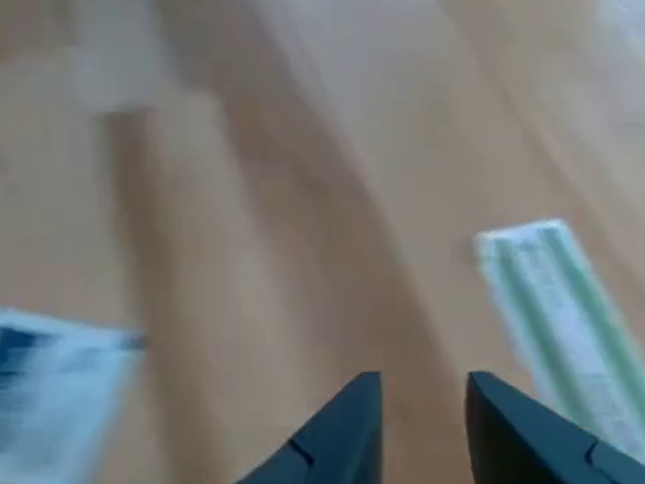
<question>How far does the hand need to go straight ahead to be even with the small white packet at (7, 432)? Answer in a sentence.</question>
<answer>Ignoring sideways offset, the small white packet at (7, 432) is ahead of the fingertips along the tool axis by 4 centimetres.</answer>
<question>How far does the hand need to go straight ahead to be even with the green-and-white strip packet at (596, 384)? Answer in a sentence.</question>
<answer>Ignoring sideways offset, the green-and-white strip packet at (596, 384) is ahead of the fingertips along the tool axis by 5 centimetres.</answer>
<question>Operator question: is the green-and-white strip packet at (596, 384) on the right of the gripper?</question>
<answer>Yes</answer>
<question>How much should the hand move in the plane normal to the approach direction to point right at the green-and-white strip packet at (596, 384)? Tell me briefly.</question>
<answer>Move the gripper 6 centimetres right and 3 centimetres down.</answer>
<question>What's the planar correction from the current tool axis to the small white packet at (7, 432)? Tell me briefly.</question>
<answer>You'd move 12 centimetres left and 3 centimetres down.</answer>
